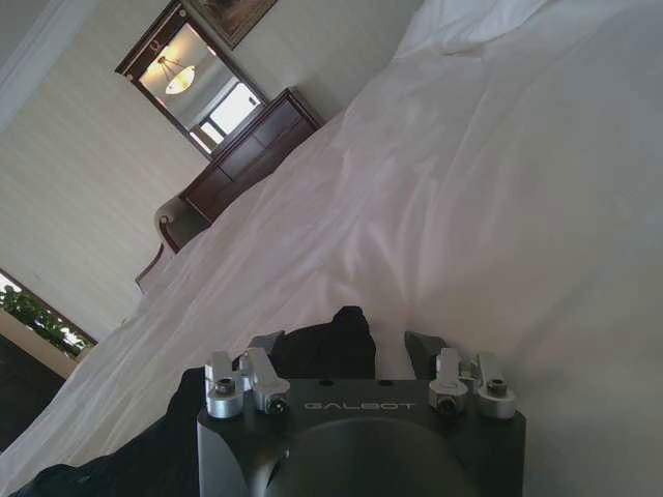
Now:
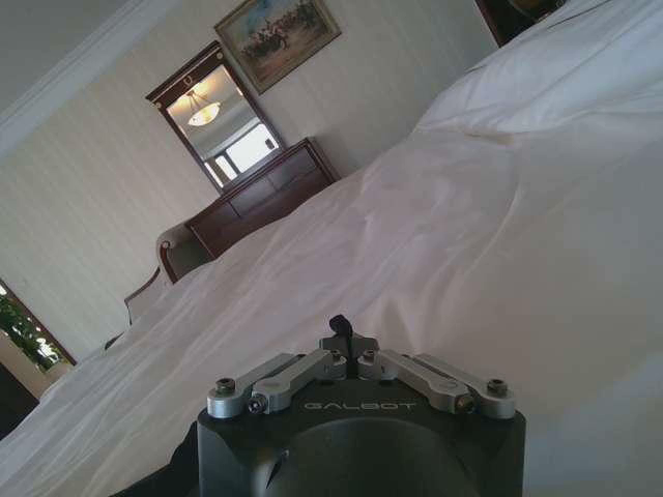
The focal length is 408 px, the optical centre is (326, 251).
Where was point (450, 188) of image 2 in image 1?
[420, 108]
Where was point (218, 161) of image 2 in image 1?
[203, 128]
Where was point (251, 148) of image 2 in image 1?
[235, 109]
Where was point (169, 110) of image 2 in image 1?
[142, 81]
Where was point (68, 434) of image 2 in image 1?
[88, 405]
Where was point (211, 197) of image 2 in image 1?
[202, 165]
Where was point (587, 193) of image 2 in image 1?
[546, 78]
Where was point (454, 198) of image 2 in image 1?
[424, 116]
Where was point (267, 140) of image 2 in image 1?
[250, 98]
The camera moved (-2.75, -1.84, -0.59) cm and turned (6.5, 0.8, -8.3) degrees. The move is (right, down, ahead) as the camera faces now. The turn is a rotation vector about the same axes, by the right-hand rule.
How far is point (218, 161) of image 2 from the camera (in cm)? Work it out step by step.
Same point in image 1: (203, 128)
Lens distortion: small
Without the rotation = (203, 128) rotated by (-6.5, -0.8, 8.3) degrees = (216, 160)
Shift in x = 216 - 218 = -2 px, too small to triangulate
Depth ≈ 338.2 cm
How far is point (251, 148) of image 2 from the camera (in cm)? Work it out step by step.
Same point in image 1: (235, 109)
Lens distortion: small
Without the rotation = (235, 109) rotated by (-6.5, -0.8, 8.3) degrees = (250, 147)
Shift in x = 250 - 251 = -1 px, too small to triangulate
Depth ≈ 334.4 cm
